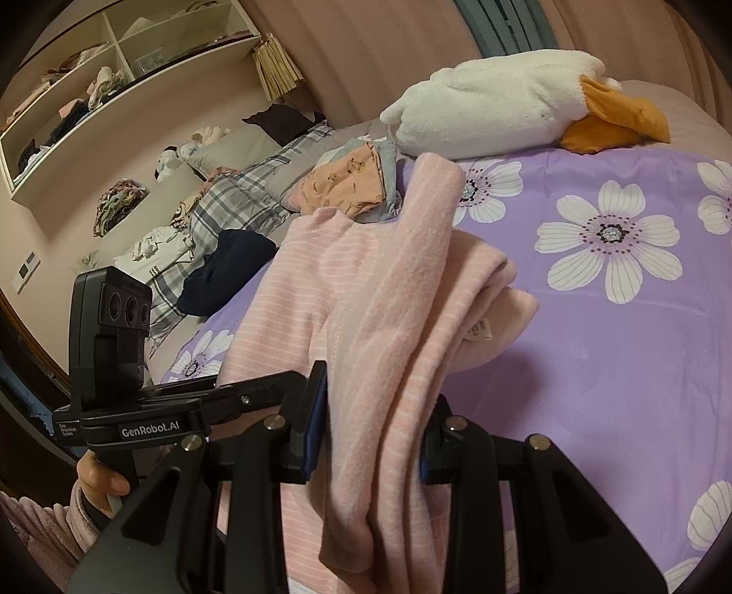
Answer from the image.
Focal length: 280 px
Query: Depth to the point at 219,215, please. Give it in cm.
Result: About 89.2cm.
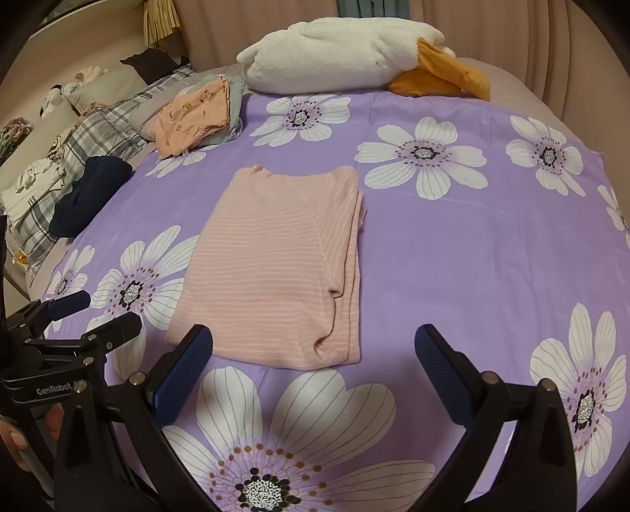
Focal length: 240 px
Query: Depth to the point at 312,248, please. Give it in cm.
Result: About 22.8cm.
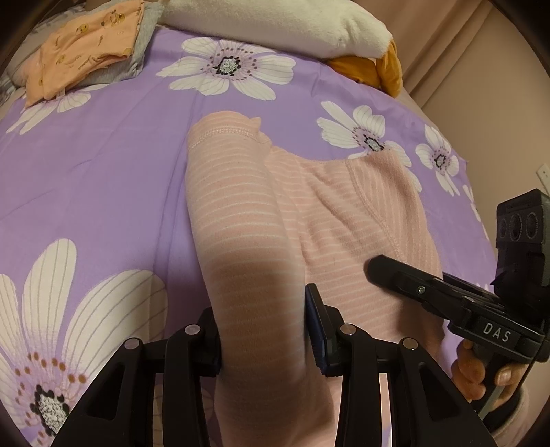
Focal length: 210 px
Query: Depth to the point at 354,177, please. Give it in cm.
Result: About 14.9cm.
